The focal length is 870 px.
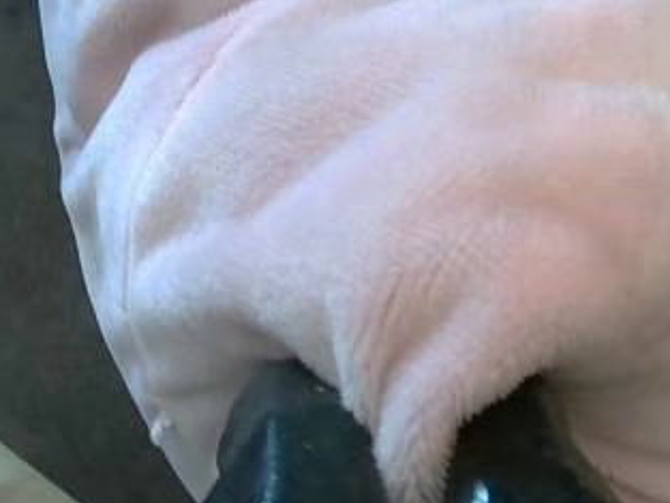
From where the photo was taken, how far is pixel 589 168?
75 mm

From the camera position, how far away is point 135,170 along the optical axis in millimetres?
110

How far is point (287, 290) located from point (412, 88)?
24 mm

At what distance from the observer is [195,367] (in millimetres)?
100

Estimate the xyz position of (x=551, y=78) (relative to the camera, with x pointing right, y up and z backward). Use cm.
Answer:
(2.0, 1.6, -8.3)

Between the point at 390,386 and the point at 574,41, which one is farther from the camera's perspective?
the point at 574,41

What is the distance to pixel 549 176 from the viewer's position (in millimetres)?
73

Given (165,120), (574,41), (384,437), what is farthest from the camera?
(165,120)

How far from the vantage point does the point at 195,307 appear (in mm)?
91

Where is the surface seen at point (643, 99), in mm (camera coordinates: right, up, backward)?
(28, 14, -82)

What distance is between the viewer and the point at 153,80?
0.117 metres

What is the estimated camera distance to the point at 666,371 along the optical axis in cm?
8.7

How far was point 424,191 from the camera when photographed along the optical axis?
0.073 metres

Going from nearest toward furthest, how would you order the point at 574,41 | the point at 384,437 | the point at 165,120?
1. the point at 384,437
2. the point at 574,41
3. the point at 165,120

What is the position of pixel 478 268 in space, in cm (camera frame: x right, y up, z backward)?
(1.1, -0.1, -6.8)

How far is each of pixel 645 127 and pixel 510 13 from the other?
20 mm

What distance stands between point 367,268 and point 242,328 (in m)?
0.019

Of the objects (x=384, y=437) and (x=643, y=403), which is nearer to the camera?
(x=384, y=437)

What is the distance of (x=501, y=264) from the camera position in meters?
0.068

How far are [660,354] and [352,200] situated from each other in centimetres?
3.4

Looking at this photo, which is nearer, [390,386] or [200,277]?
[390,386]
